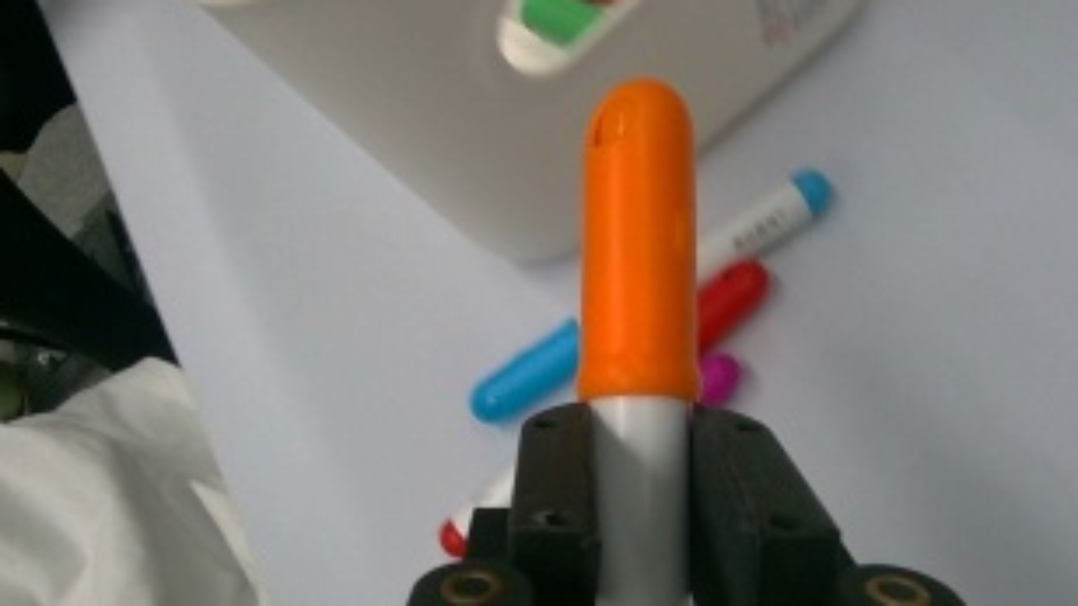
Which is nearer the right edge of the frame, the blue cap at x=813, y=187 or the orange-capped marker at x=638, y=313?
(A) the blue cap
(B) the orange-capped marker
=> (A) the blue cap
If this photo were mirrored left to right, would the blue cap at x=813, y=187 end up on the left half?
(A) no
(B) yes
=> (B) yes
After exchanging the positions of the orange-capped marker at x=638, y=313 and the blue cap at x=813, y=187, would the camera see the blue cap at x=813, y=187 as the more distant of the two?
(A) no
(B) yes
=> (A) no
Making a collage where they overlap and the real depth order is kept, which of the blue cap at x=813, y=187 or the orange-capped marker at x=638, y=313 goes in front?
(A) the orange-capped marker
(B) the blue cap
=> (A) the orange-capped marker
